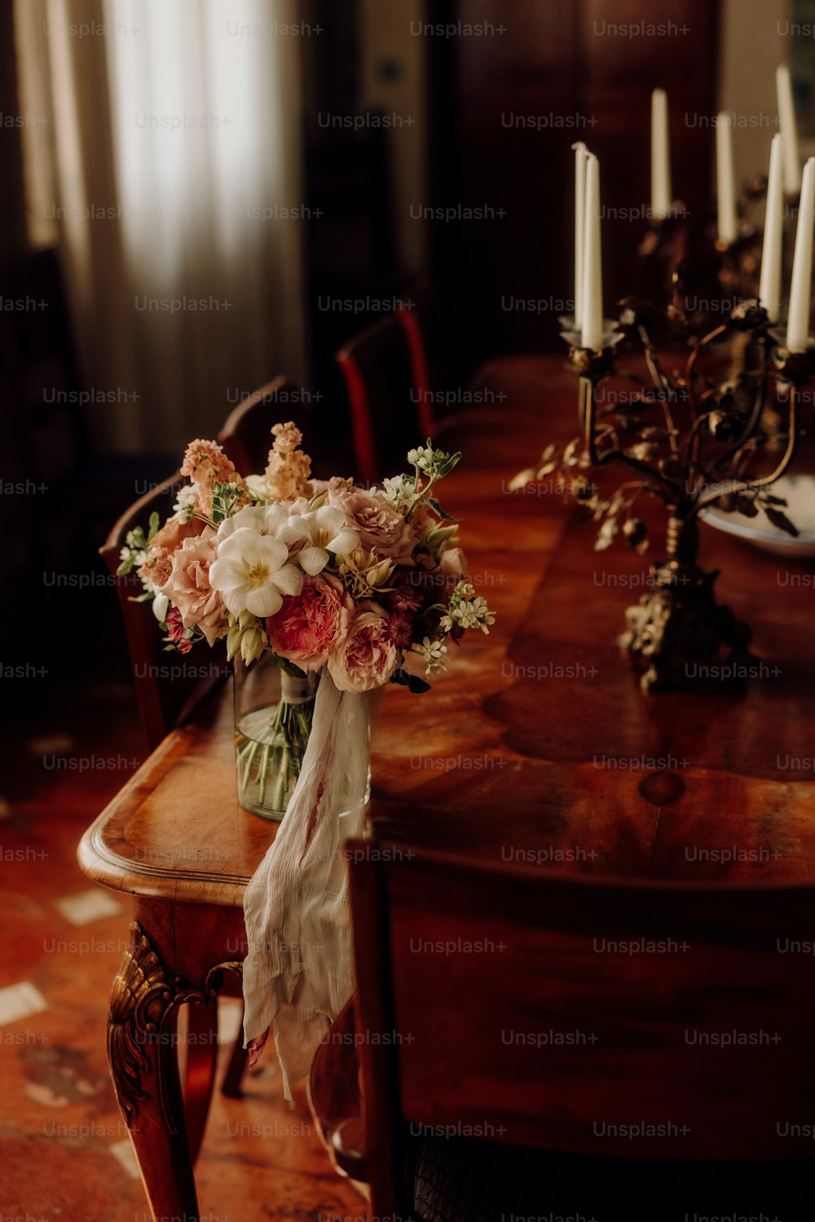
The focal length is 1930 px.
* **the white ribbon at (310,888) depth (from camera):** 1.95 m
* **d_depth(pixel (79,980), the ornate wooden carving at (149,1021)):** 1.04 m
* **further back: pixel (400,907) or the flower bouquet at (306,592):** the flower bouquet at (306,592)
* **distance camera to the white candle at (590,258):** 2.19 m
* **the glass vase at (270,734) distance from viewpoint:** 2.04 m
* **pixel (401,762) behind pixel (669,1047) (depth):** 0.50 m
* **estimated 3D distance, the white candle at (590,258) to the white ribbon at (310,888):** 0.78 m
